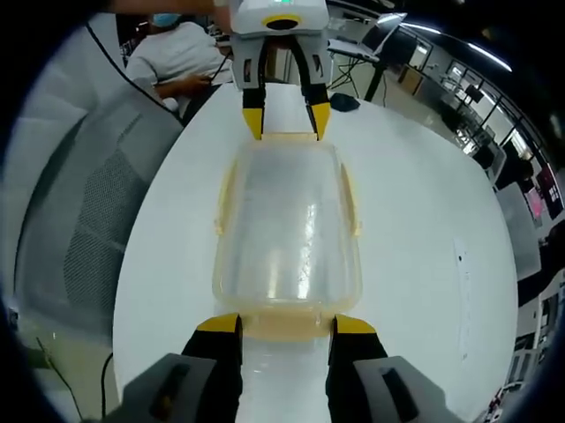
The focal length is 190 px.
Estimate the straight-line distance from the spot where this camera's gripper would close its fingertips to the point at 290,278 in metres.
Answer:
0.051

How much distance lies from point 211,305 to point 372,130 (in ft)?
1.555

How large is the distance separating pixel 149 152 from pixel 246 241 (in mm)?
271

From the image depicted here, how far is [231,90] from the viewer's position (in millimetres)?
406

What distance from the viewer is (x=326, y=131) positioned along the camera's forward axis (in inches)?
13.39

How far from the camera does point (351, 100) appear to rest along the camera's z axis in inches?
15.00

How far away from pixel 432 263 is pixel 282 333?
0.282 m

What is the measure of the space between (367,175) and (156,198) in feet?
1.167

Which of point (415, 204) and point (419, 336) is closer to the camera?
point (419, 336)

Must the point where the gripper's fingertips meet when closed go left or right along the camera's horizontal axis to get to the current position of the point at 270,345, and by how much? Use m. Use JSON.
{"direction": "left", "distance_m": 0.026}

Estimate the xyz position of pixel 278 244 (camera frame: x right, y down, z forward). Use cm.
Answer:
(-0.5, 2.0, 19.2)

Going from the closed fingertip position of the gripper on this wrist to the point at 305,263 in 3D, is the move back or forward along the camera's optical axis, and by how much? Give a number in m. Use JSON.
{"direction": "forward", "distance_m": 0.056}

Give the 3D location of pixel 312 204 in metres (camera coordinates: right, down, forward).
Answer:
(0.033, -0.024, 0.212)

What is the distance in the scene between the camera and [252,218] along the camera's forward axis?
0.203 m

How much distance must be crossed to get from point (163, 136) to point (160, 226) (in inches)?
7.85

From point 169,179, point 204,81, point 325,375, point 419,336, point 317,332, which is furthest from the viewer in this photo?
point 204,81

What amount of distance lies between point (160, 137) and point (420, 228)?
516 millimetres

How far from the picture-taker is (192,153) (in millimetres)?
285

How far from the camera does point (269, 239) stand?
194mm

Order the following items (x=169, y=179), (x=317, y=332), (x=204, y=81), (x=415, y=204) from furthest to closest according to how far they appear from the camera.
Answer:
(x=204, y=81)
(x=415, y=204)
(x=169, y=179)
(x=317, y=332)

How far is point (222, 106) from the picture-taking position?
1.187ft

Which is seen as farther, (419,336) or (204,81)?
(204,81)

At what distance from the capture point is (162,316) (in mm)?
173

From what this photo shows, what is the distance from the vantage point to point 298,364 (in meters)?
0.168

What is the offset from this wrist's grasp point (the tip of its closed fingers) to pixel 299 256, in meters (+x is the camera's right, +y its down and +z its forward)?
(0.005, -0.023, 0.059)

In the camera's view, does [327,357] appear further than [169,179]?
No

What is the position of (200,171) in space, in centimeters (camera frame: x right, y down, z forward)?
(-13.2, -8.6, 26.9)
